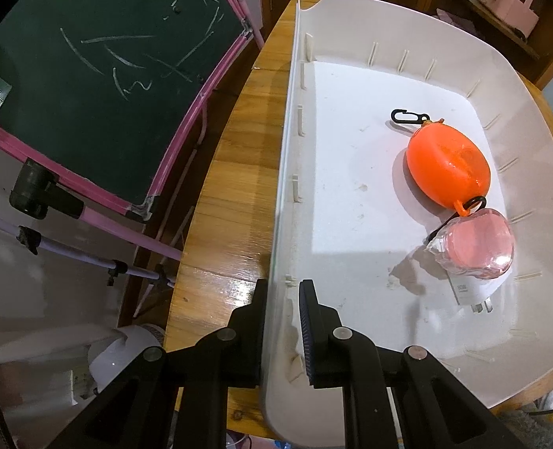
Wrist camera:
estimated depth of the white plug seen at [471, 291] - 0.13m
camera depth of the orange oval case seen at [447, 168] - 0.13m
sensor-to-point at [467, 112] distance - 0.20m
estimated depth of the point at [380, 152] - 0.19m
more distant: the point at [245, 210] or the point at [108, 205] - the point at [108, 205]
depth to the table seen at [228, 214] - 0.18m
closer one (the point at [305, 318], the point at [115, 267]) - the point at [305, 318]
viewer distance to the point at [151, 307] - 0.76m
